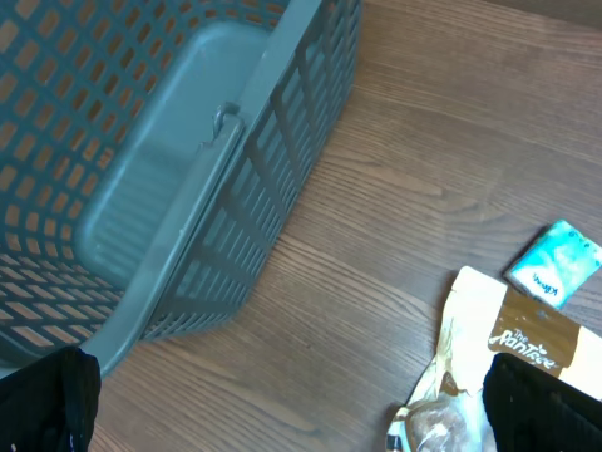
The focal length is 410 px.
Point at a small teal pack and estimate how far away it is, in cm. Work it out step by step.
Pixel: (558, 263)
Endpoints: (529, 294), (583, 235)
Span in the image = sqrt((583 - 529)^2 + (294 - 235)^2) = 80 px
Real span: about 7.6 cm
Distance from the camera = focal length * real span / span in the image = 410 * 7.6 / 80 = 39.0 cm
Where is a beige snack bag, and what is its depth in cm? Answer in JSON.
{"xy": [470, 317], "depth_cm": 36.7}
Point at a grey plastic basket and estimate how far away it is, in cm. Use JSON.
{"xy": [110, 163], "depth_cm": 49.4}
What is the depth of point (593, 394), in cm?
34.9
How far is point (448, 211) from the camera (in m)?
0.440
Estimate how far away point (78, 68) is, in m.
0.416
